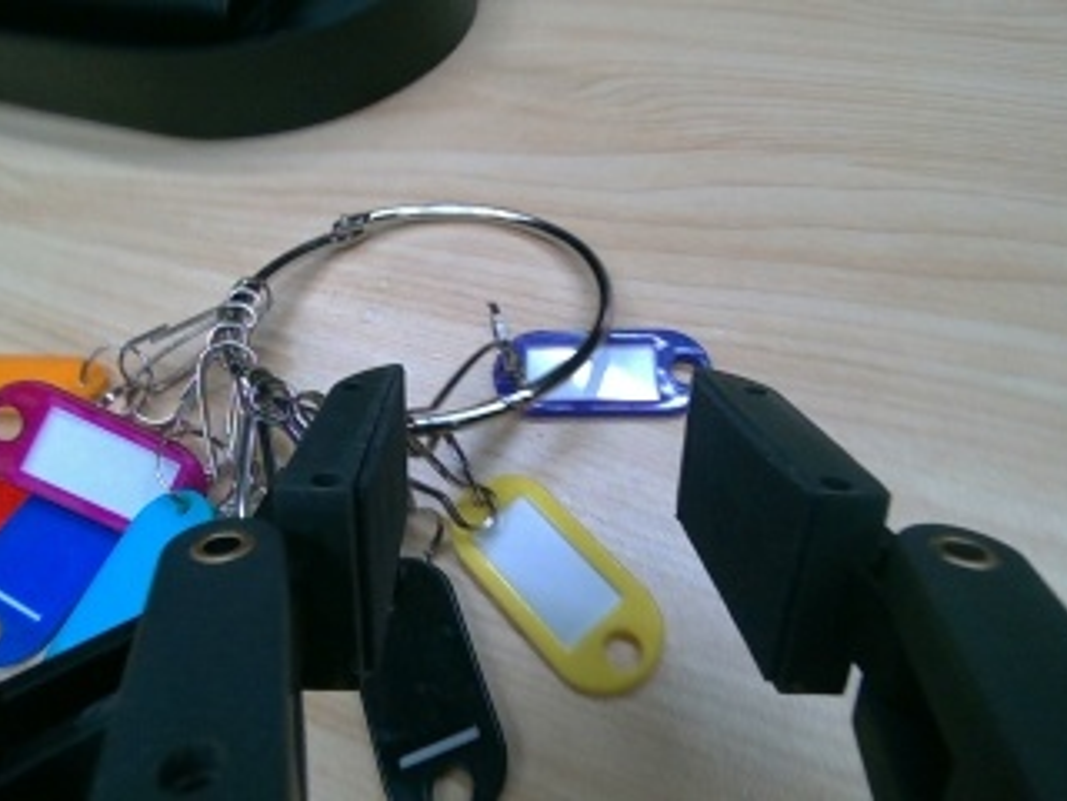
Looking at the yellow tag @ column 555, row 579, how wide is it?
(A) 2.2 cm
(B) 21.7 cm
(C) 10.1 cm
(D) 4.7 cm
A
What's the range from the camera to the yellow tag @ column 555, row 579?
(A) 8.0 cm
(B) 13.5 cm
B
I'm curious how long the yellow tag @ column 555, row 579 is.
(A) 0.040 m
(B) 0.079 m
A
